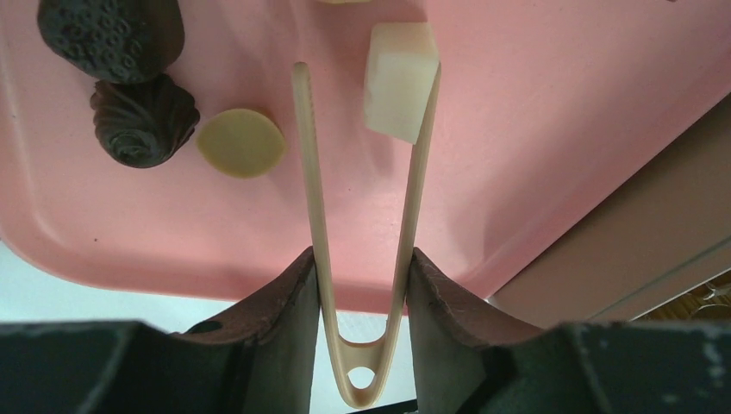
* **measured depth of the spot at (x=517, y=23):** 111 millimeters
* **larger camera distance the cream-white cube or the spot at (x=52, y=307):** the spot at (x=52, y=307)
